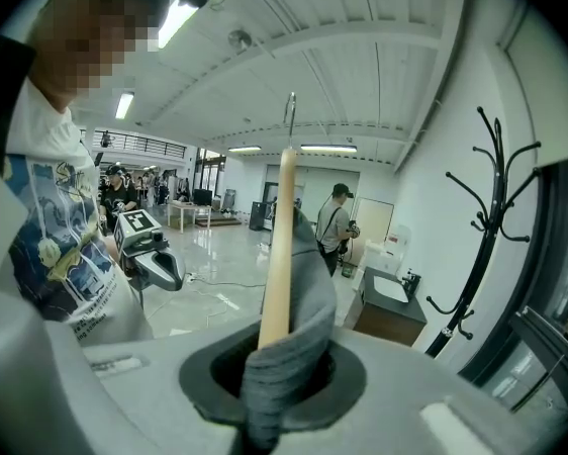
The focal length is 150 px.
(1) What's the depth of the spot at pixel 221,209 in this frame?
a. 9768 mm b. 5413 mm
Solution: b
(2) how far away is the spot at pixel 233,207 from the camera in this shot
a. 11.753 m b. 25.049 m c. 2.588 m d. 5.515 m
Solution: d
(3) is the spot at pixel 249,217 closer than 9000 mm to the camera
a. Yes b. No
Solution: a
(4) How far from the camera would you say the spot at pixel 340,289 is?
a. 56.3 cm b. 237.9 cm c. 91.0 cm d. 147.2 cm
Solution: b
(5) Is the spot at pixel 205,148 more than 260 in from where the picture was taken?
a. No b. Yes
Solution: a
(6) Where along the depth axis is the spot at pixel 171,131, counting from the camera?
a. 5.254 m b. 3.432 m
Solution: b
